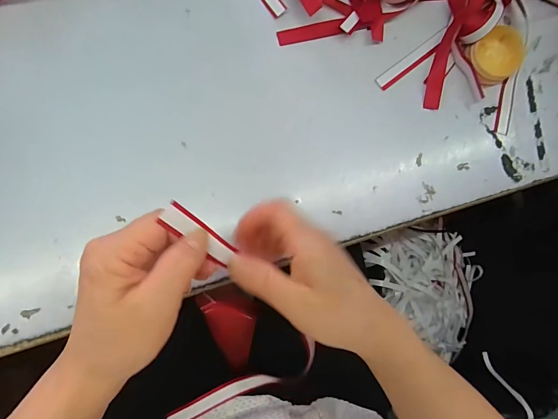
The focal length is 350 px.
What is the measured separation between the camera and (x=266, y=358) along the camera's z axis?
0.50 meters

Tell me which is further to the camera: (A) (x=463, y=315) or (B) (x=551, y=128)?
(A) (x=463, y=315)

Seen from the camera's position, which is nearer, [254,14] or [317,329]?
[317,329]

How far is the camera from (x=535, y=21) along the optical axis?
407mm

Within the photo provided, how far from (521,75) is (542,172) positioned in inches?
4.35

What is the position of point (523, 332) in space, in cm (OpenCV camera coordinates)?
(52.8, 26.5, 75.7)

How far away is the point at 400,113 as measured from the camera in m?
0.37

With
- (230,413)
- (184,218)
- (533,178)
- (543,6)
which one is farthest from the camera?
(543,6)

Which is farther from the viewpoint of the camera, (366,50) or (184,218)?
(366,50)

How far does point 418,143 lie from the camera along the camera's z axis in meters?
0.37

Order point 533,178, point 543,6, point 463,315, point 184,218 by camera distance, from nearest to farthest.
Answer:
point 184,218, point 533,178, point 543,6, point 463,315

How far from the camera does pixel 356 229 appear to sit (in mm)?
346

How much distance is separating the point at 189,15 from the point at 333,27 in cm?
14.7

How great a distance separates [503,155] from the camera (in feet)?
1.24

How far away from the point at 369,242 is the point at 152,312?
530 millimetres

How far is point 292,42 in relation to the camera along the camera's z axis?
0.36 metres

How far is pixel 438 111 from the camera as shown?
1.221 feet

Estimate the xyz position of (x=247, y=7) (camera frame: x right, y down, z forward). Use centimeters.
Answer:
(-3.3, -20.8, 36.2)

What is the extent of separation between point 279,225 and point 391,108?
214 millimetres

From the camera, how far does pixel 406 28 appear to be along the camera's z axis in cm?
37.6

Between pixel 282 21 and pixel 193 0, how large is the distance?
0.09 metres

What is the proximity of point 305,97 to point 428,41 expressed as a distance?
15.5cm

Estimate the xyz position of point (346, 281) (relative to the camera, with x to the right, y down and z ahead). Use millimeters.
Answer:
(42, 45, 217)
